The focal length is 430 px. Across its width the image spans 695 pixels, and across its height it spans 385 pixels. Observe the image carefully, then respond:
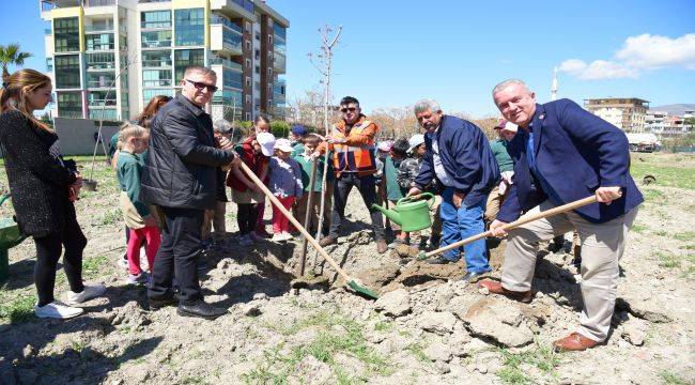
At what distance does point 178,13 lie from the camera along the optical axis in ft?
137

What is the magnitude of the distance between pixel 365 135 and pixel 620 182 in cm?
330

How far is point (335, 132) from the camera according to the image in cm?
573

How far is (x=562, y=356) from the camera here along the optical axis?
296cm

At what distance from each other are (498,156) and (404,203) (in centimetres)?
174

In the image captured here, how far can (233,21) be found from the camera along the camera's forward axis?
45938 mm

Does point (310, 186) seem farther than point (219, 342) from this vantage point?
Yes

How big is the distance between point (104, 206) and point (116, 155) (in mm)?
4586

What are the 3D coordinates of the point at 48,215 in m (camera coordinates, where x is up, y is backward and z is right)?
(-0.17, -3.17, -2.18)

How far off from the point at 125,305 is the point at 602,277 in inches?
145

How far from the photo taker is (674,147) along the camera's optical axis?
55.7 m

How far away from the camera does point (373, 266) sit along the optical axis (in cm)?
538

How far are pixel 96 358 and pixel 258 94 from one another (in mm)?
49744

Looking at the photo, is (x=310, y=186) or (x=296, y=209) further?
(x=296, y=209)

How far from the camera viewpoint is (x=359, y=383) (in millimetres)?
2670

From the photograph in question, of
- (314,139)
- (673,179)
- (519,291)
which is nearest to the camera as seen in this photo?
(519,291)

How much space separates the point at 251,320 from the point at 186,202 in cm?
106

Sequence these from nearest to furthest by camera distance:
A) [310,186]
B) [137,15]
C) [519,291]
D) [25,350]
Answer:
[25,350] < [519,291] < [310,186] < [137,15]

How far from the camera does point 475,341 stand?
309cm

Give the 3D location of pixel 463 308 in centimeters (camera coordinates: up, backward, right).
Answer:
(-92, -343, 92)

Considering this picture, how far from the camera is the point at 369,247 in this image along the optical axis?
5902 millimetres

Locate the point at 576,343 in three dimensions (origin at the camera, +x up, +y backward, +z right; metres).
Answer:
(-1.06, -3.04, 1.61)

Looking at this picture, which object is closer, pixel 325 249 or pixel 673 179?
pixel 325 249
